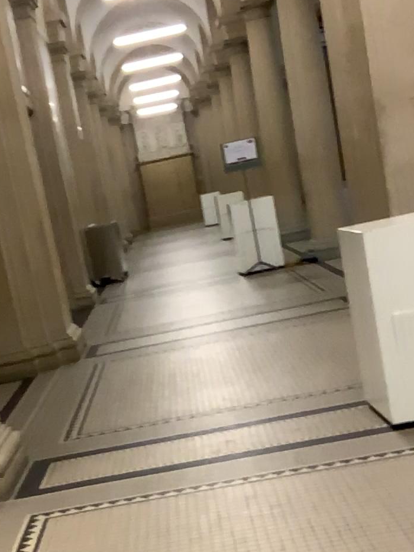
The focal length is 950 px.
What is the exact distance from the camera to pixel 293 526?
3.69 meters

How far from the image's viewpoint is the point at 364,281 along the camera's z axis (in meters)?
4.87

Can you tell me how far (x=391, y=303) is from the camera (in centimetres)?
471

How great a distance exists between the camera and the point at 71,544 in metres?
3.88
